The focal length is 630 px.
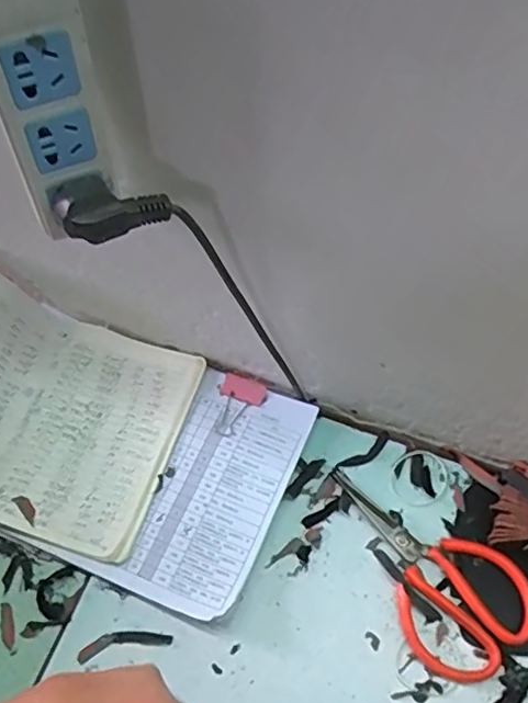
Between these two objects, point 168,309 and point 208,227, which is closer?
point 208,227

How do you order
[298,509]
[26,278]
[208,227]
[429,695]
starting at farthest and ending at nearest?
[26,278], [298,509], [429,695], [208,227]

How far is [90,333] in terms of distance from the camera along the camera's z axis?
0.61 m

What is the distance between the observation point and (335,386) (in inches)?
21.84

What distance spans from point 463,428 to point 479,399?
45mm

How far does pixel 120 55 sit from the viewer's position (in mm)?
345

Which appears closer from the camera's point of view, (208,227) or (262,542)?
(208,227)

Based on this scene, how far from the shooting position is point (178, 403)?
22.54 inches

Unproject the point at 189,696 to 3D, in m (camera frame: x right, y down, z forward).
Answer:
(-0.057, 0.263, 0.459)

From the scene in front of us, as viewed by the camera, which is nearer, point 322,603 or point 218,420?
point 322,603

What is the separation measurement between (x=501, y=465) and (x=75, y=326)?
418 millimetres

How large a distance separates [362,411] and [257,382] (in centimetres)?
10.1

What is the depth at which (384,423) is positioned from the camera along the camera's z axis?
22.73 inches

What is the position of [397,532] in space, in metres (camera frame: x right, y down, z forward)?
(0.112, 0.152, 0.523)

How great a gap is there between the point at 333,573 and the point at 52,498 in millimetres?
245

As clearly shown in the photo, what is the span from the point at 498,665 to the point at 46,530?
0.37 meters

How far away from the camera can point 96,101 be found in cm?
34.2

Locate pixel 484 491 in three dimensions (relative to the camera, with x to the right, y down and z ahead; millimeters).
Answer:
(191, 123, 549)

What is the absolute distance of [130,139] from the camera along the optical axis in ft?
1.26

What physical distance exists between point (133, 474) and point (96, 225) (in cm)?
24.5

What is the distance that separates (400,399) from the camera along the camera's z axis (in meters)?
0.53

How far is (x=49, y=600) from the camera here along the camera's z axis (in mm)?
497

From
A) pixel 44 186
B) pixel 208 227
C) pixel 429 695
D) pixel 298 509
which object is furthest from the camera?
pixel 298 509
